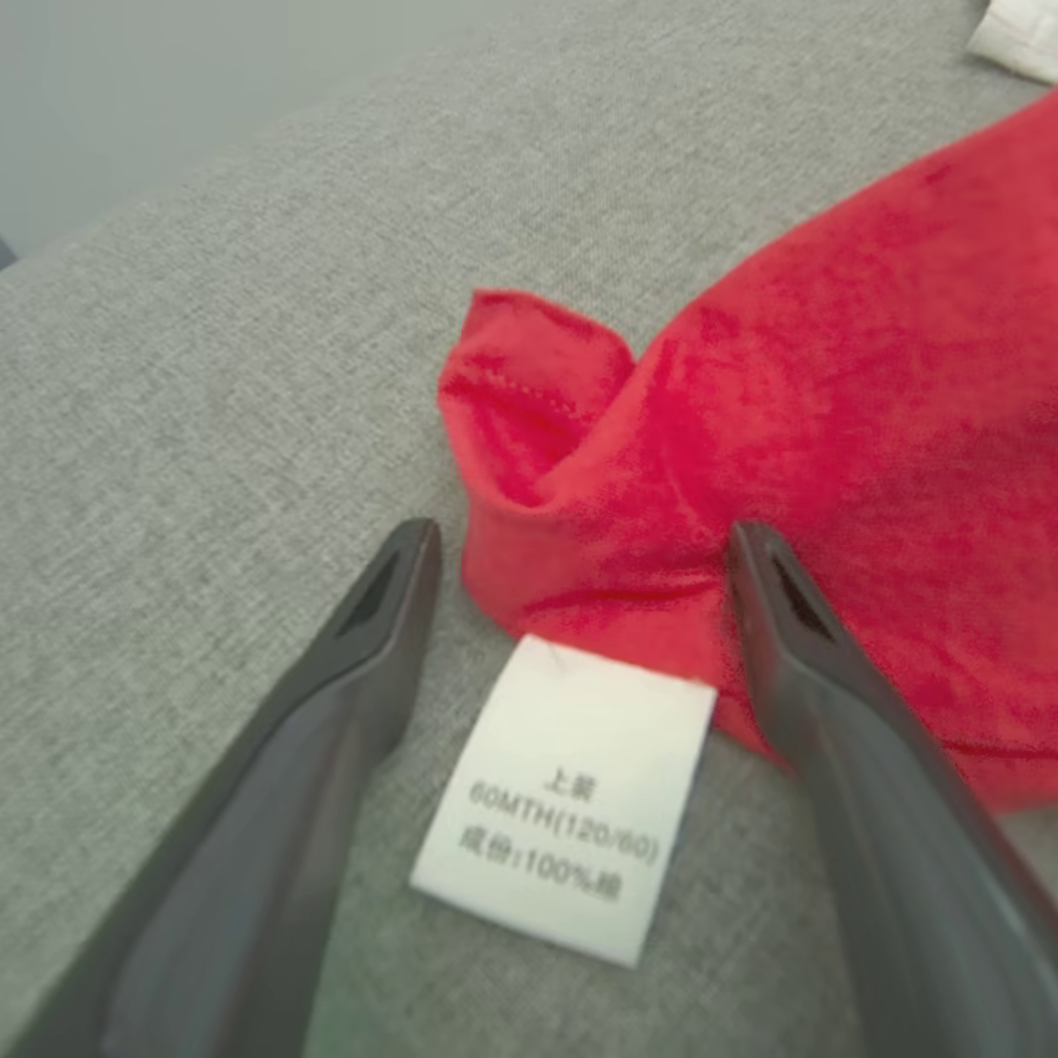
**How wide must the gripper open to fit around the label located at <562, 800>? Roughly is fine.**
28 mm.

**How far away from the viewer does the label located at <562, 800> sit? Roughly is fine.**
85 mm.

